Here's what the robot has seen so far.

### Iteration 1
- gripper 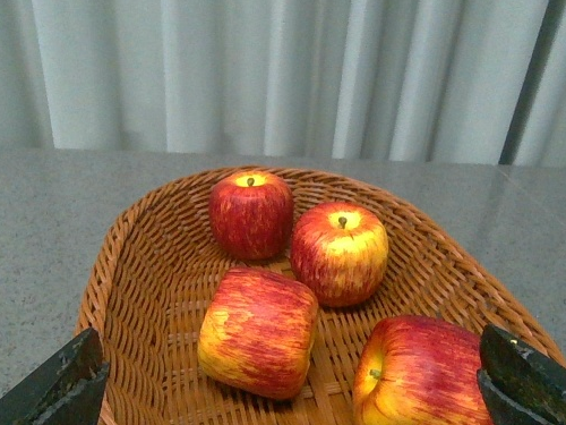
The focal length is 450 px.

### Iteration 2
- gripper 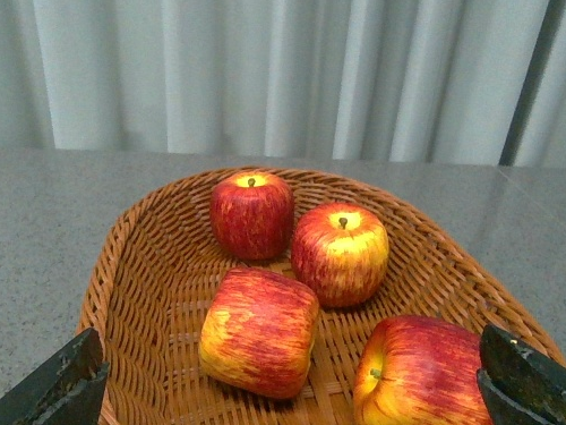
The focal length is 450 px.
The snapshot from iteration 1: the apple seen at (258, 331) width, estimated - 5.7 cm
